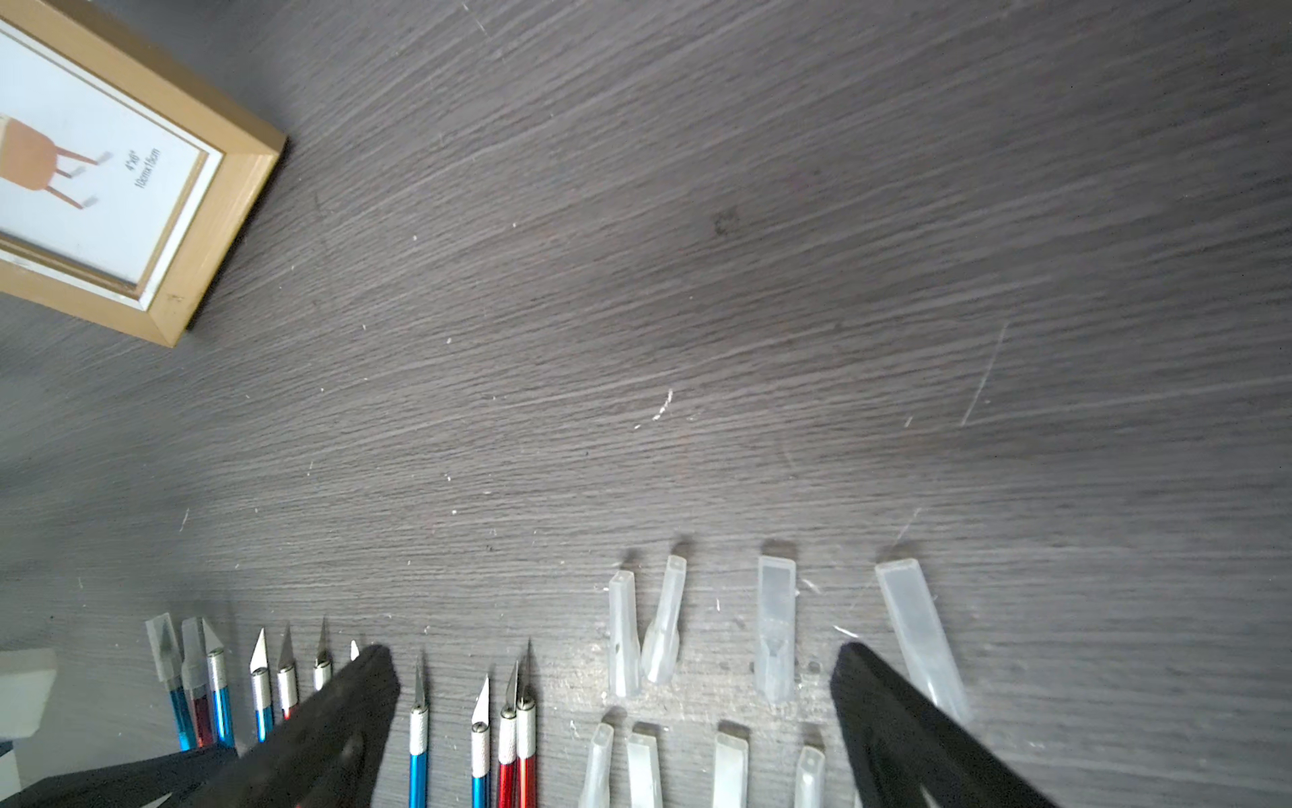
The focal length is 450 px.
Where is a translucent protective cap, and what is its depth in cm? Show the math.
Position in the image: (661, 632)
Edges: (656, 684), (670, 555)
Apparent span = sqrt((670 - 656)**2 + (684 - 555)**2) = 130 px
True span ~ 4.9 cm
Distance from the camera = focal length * true span / apparent span = 450 * 4.9 / 130 = 17.0 cm
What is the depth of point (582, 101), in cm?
16.9
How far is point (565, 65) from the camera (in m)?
0.171
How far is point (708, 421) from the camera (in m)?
0.159
